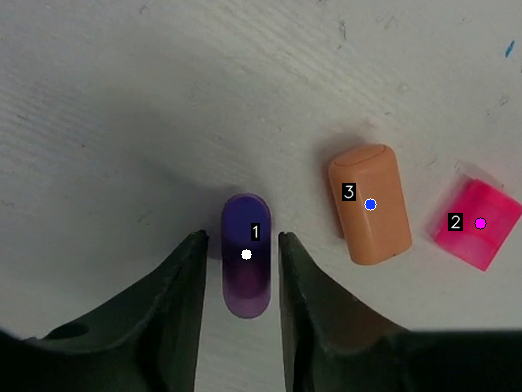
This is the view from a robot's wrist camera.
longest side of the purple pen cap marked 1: 40mm
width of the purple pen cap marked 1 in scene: 15mm
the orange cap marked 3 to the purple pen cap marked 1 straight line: 45mm
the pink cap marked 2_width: 24mm
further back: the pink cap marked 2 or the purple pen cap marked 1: the pink cap
